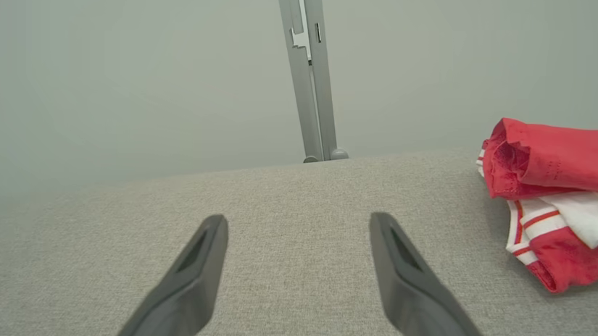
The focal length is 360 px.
depth of the spot at pixel 434,227
A: 15.1 cm B: 132.0 cm C: 64.0 cm D: 31.1 cm
Answer:
D
depth of the spot at pixel 360,241
A: 44.1 cm B: 14.6 cm C: 30.5 cm D: 21.1 cm
Answer:
C
So which is further, the spot at pixel 167,94 or the spot at pixel 347,258?
A: the spot at pixel 347,258 B: the spot at pixel 167,94
Answer:
B
Ranking the spot at pixel 551,114 and the spot at pixel 538,179 by distance from the camera, which comes out farther?
A: the spot at pixel 538,179 B: the spot at pixel 551,114
Answer:
B
Find the distance between the spot at pixel 551,114 and the spot at pixel 347,258.
A: 41.6 cm B: 103.5 cm C: 163.2 cm D: 65.6 cm
Answer:
D
In the actual world, the spot at pixel 167,94 is how far from the spot at pixel 434,227?
A: 32.7 cm B: 65.0 cm
Answer:
B
